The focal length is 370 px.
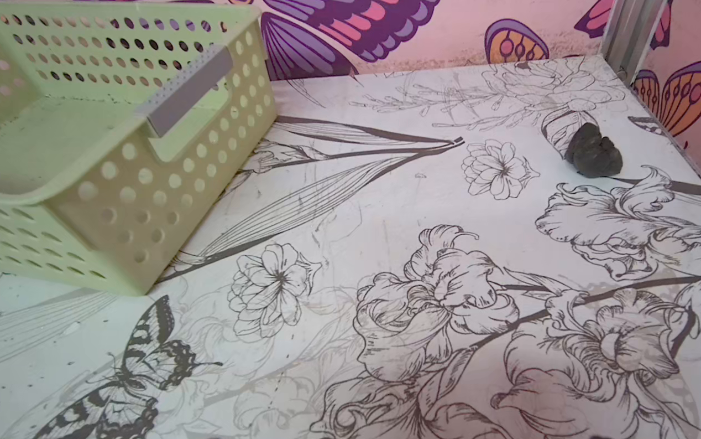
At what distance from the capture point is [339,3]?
1.301 feet

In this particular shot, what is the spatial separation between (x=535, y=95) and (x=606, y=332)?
8.84 inches

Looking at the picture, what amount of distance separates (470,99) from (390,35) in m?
0.12

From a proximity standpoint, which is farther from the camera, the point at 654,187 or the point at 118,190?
the point at 654,187

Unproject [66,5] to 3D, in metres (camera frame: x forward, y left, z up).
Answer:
(0.370, 0.234, 0.166)

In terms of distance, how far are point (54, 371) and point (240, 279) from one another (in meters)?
0.10

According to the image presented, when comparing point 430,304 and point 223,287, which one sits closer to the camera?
point 430,304

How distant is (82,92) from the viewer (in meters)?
0.43

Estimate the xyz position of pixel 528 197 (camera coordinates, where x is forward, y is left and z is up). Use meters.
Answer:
(0.247, -0.126, 0.015)

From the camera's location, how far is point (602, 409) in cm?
15.1

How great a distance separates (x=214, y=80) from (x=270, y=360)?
16.7 centimetres

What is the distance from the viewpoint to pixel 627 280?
0.625 feet

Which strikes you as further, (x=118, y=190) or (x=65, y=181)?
(x=118, y=190)

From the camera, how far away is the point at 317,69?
43.9 cm

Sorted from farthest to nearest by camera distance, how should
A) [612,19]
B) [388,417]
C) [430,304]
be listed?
[612,19]
[430,304]
[388,417]

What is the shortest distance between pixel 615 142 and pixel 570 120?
0.04 meters

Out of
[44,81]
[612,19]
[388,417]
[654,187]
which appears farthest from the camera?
[44,81]

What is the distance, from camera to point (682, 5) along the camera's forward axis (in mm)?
309

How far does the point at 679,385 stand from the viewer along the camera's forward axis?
150 millimetres

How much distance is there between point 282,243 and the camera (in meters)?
0.26

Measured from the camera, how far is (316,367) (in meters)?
0.19

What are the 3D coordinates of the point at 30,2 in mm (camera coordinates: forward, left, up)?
(382, 269, 171)

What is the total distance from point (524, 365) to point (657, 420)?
0.06 meters
